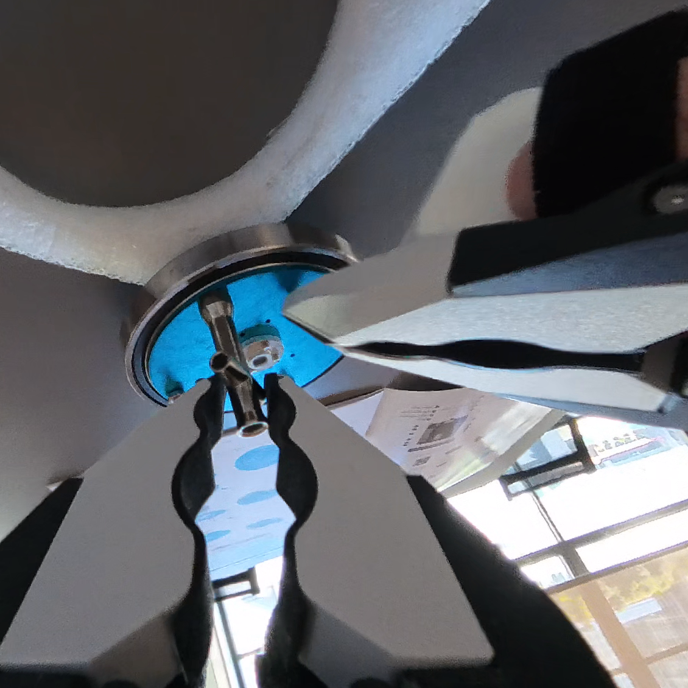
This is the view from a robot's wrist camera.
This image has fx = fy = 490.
> Tell me how far into the scene the point at (x=528, y=172) sits, measured from the camera.
A. 1.2 centimetres
B. 11.8 centimetres
C. 2.5 centimetres
D. 5.5 centimetres
B
> Tell me how far into the scene the point at (x=573, y=576) sits, measured from the camera.
A. 342.4 centimetres
B. 201.1 centimetres
C. 118.1 centimetres
D. 582.9 centimetres
A
> Tell me how far into the scene the point at (x=34, y=466) sits, measured from the camera.
A. 11.8 centimetres
B. 77.2 centimetres
C. 41.2 centimetres
D. 22.0 centimetres
D
> Tell me how far into the scene the point at (x=114, y=484) sits, measured from the camera.
A. 13.2 centimetres
B. 33.1 centimetres
C. 20.9 centimetres
D. 8.4 centimetres
D
> Tell me how far into the scene the point at (x=637, y=497) sits, measured from the camera.
A. 801.3 centimetres
B. 378.7 centimetres
C. 178.9 centimetres
B
> Tell me how far into the scene the point at (x=531, y=504) sits, measured from the camera.
A. 752.1 centimetres
B. 371.3 centimetres
B
> Estimate the true distance between the point at (x=637, y=497) and the point at (x=114, y=484).
A. 438.5 centimetres
B. 716.8 centimetres
C. 164.0 centimetres
D. 268.2 centimetres
A
